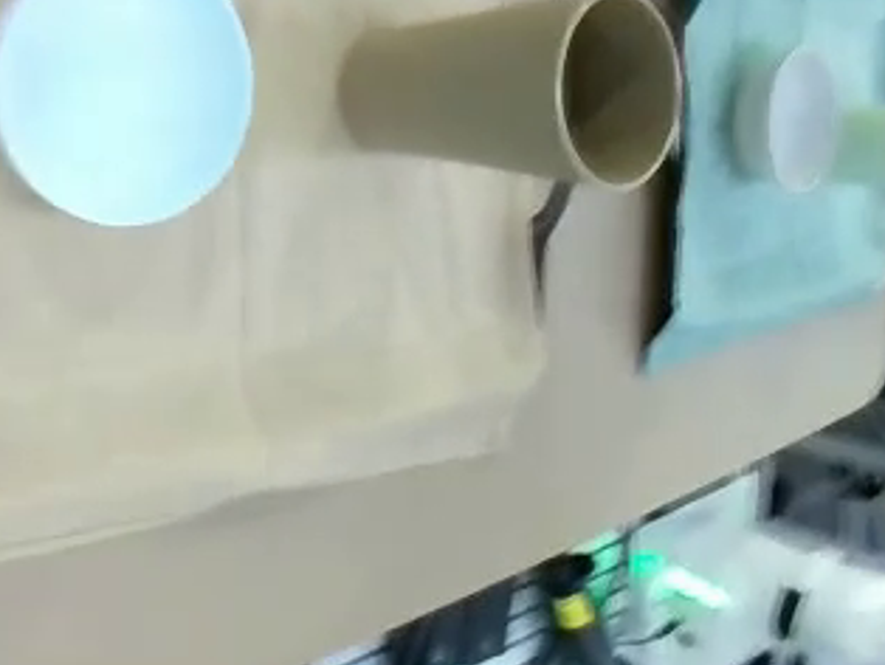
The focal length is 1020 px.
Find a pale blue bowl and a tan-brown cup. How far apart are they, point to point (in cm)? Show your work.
Pale blue bowl: at (125, 80), depth ~ 38.7 cm
Tan-brown cup: at (511, 94), depth ~ 41.1 cm
Difference in the image plane ~ 15.7 cm
Depth difference = 41.1 - 38.7 = 2.4 cm
Straight-line distance = sqrt(difference in the image plane**2 + depth difference**2) = sqrt(15.7**2 + 2.4**2) = 15.9 cm
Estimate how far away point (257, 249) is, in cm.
49.7
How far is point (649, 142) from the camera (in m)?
0.458
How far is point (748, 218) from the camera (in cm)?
81.7
